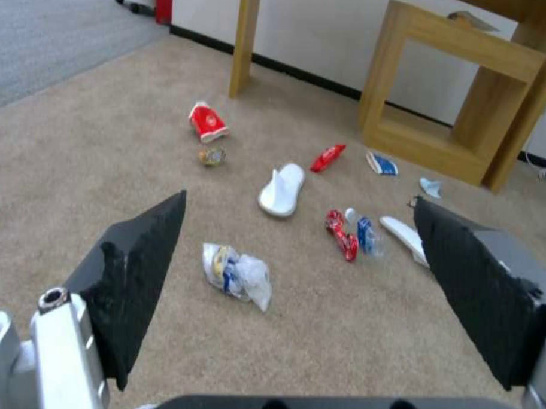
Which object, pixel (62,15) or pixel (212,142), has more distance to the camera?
Pixel (62,15), I'd say.
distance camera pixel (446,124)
Looks like 6.4 feet.
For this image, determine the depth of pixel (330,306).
That's 2.2 feet.
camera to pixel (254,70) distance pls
Its depth is about 6.0 feet.
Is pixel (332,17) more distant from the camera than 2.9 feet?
yes
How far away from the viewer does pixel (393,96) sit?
Roughly 6.3 feet.
